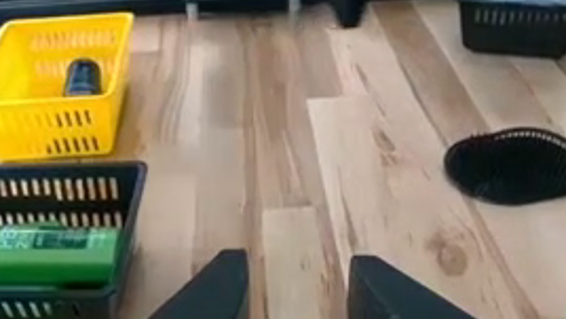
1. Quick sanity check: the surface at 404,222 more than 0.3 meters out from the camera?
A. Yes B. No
A
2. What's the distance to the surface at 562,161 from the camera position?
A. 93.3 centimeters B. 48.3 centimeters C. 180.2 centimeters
B
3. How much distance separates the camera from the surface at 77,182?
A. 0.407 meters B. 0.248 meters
A
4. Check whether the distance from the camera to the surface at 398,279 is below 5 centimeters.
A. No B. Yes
A
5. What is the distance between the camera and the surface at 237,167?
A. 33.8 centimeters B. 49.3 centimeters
B
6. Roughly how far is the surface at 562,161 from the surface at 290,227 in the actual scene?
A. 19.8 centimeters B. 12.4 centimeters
A
